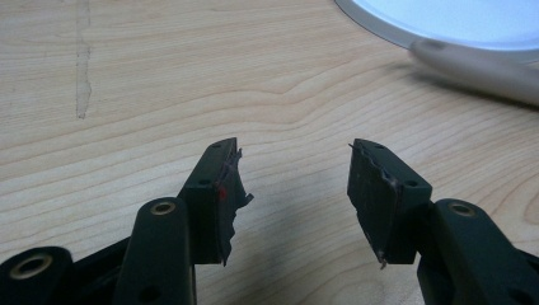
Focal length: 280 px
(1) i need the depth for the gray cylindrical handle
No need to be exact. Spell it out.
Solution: One hundred sixty-nine millimetres
